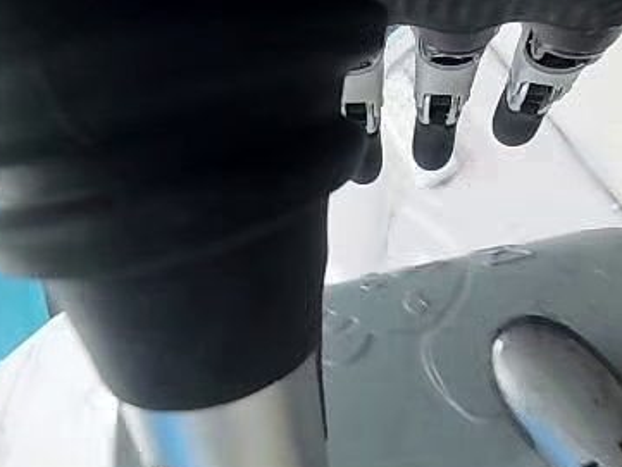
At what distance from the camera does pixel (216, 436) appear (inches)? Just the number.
2.4

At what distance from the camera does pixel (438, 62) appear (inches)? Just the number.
5.9

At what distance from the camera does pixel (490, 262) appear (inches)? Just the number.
4.3

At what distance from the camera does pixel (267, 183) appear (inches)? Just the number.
2.1

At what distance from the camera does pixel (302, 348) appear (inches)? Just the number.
2.5

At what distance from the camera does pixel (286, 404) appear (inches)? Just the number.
2.5

